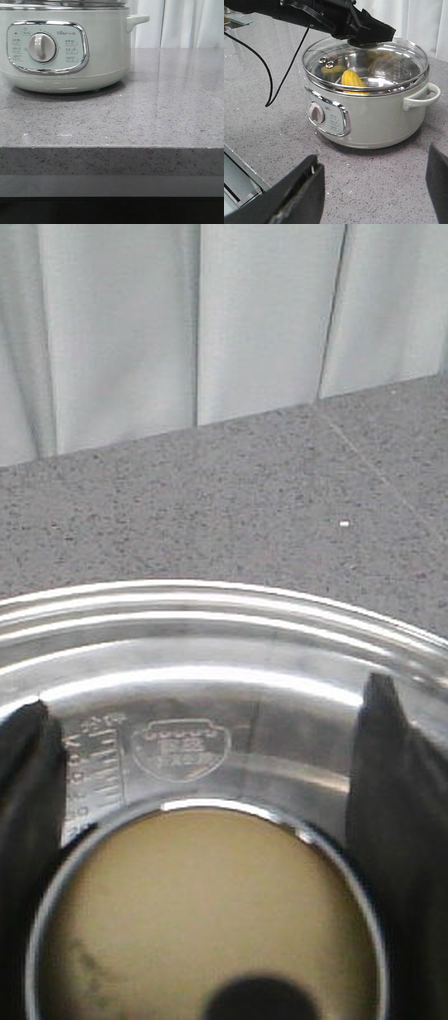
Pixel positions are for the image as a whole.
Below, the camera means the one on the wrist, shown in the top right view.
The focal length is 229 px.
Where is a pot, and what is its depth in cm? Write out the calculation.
Position in the image: (366, 117)
Opposite edges: (305, 93), (440, 92)
Size in pixels = sqrt((440 - 305)**2 + (93 - 92)**2) = 135 px
Real size ~ 23.4 cm
Depth = focal length * real size / size in pixels = 229 * 23.4 / 135 = 39.7 cm
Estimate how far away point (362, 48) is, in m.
0.439
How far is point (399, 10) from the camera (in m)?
0.779
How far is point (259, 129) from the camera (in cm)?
49.2
